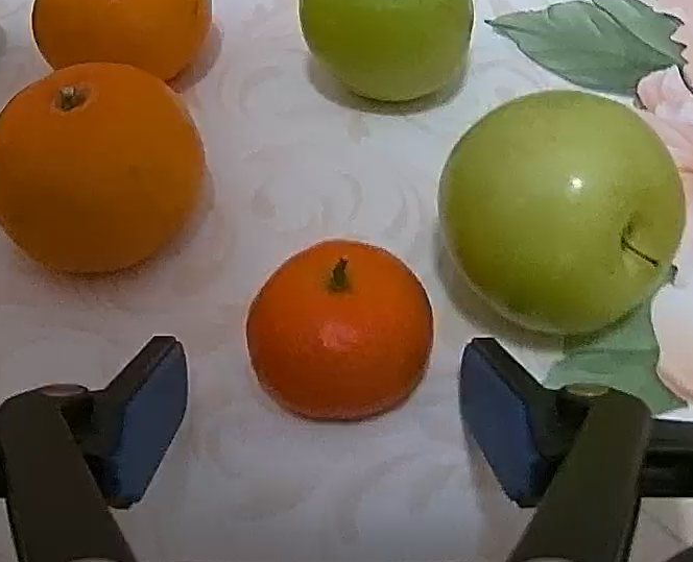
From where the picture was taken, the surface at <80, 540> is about 0.07 metres away.
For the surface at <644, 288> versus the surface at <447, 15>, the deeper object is the surface at <447, 15>.
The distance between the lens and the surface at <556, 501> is 0.07 metres.
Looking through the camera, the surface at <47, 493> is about 0.07 metres away.
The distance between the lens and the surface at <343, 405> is 0.16 metres.
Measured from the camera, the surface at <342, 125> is 0.23 metres away.
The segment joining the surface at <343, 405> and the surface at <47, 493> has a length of 0.09 metres.
